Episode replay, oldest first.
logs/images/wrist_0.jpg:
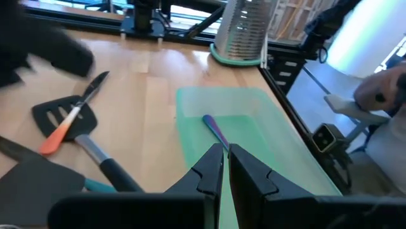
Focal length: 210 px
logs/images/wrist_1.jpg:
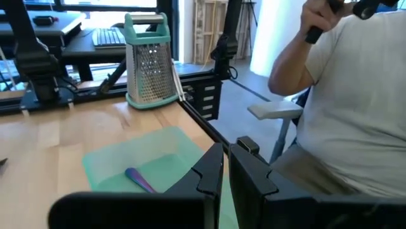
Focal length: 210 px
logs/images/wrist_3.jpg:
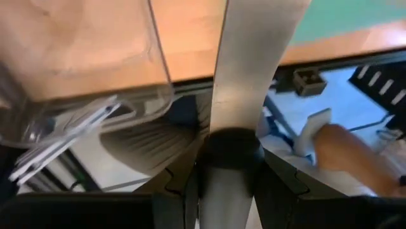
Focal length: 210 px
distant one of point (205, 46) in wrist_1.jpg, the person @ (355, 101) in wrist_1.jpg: Point (205, 46) in wrist_1.jpg
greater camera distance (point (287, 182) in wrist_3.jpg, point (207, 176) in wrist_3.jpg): Point (207, 176) in wrist_3.jpg
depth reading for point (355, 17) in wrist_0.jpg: 117.6 in
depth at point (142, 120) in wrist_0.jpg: 15.3 in
